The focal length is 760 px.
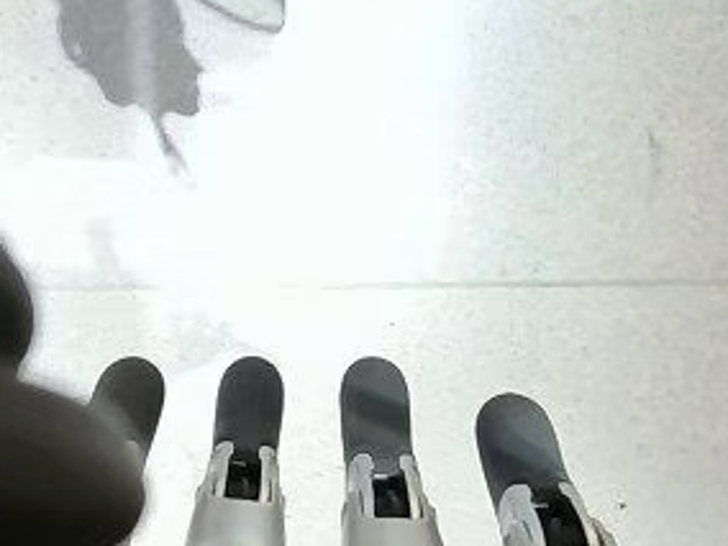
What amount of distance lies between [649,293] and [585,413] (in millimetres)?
99

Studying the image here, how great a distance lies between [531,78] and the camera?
22.71 inches

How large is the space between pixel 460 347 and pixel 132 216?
0.269 meters

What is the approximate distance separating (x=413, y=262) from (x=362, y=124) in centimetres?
10.8

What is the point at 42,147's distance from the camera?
551 mm

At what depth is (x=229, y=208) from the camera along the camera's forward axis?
1.869ft

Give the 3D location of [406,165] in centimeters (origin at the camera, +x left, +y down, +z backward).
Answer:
(-2.8, -7.6, -58.0)

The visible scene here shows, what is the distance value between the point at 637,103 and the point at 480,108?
0.341 ft

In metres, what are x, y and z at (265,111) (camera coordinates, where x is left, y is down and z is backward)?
(0.073, -0.116, -0.566)

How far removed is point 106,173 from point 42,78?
81 millimetres

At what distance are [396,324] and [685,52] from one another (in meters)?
0.264

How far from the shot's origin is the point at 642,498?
61.8 cm

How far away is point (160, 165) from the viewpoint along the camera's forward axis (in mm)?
562

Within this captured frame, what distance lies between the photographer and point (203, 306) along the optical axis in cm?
57.3

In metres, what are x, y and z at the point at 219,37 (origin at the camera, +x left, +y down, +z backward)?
(0.104, -0.166, -0.555)

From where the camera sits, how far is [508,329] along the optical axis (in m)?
0.598

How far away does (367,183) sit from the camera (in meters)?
0.579

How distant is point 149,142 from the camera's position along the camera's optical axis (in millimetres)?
559
